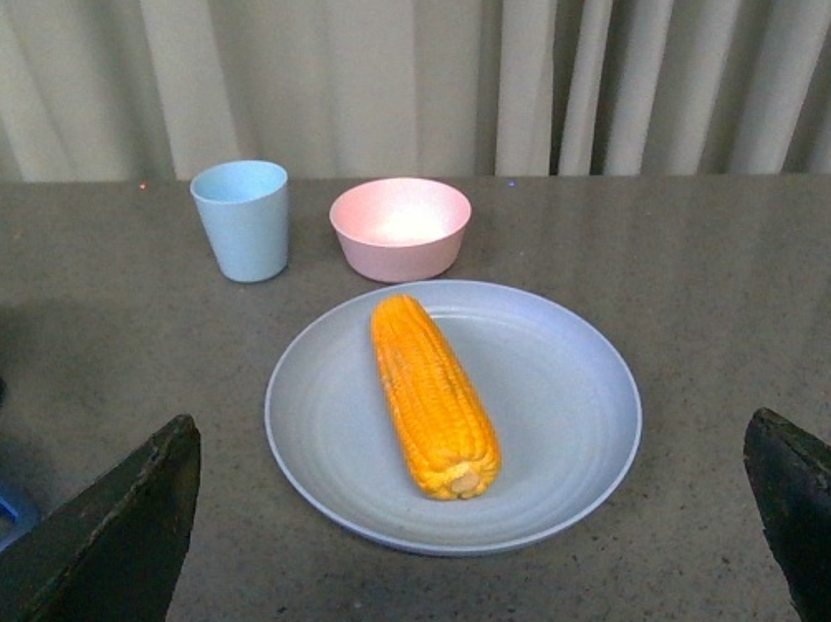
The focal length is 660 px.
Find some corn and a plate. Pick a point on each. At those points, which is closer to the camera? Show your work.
Corn: pixel (446, 435), depth: about 34.9 cm
Plate: pixel (557, 389), depth: about 43.6 cm
Comparison: 34.9 < 43.6
Closer to the camera: corn
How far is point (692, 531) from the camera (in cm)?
35.1
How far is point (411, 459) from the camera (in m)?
0.35
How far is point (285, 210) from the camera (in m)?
0.55
